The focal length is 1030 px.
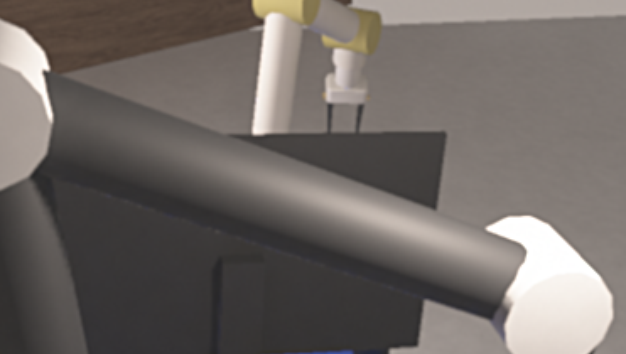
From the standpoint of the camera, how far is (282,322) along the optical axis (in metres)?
1.394

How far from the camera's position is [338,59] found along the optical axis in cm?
199.3

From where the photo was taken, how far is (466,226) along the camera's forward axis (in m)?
0.848

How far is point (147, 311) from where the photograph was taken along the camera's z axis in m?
1.341

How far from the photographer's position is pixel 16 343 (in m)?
0.776

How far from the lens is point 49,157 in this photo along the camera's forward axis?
2.379ft

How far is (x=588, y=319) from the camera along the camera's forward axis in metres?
0.853

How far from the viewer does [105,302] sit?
1.323 meters
